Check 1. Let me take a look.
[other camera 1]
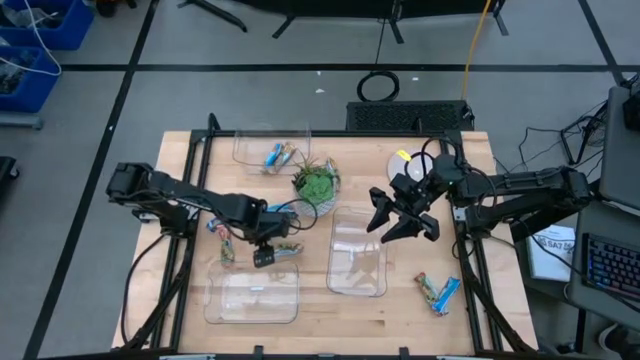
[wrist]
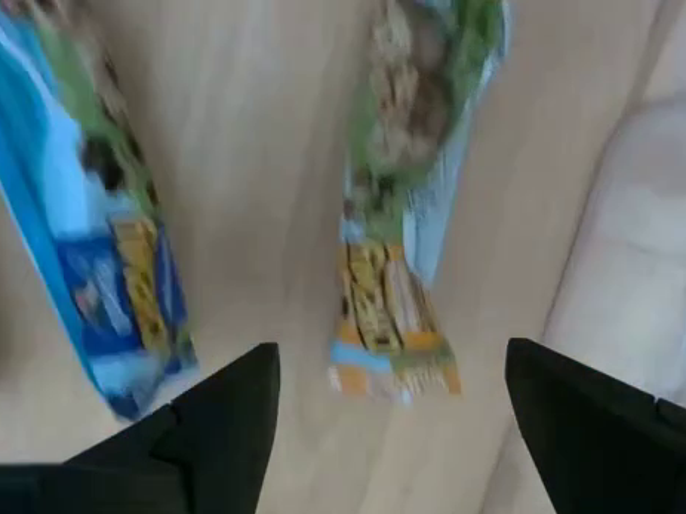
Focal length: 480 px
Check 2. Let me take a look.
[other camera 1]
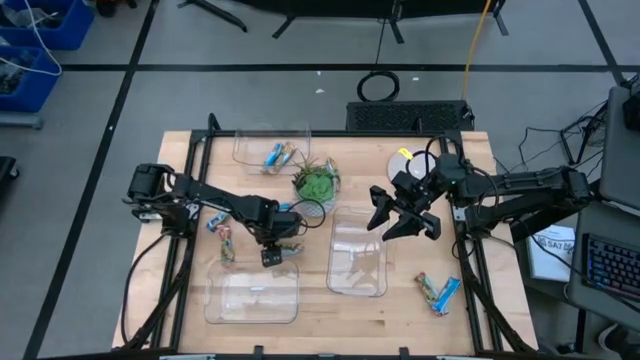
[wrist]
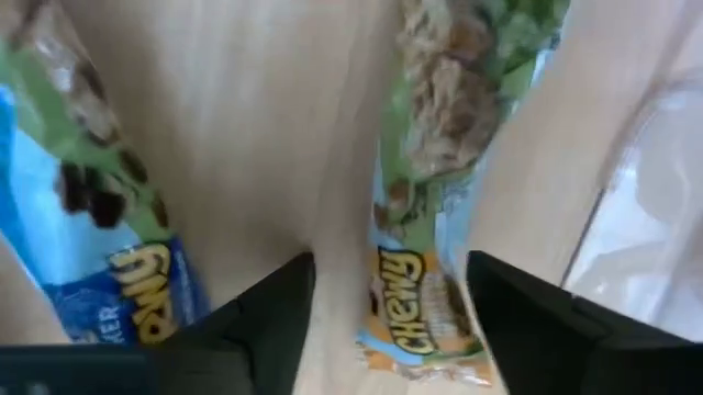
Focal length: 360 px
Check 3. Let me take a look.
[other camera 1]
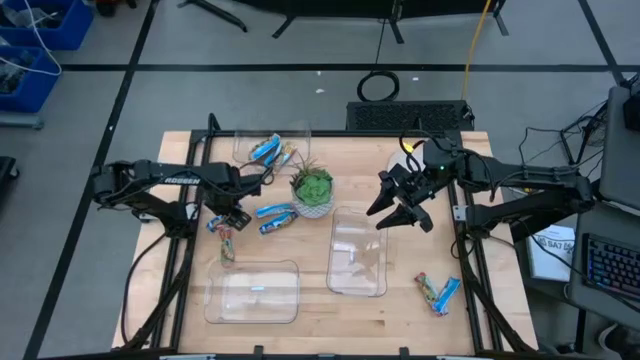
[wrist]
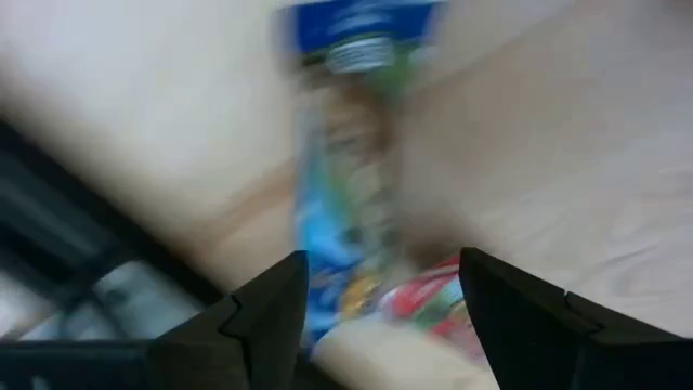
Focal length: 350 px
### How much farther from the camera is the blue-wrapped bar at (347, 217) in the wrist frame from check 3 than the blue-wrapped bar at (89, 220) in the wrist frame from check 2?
4.3 cm.

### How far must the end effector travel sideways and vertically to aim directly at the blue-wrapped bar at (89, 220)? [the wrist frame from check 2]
6.1 cm left, 2.9 cm up.

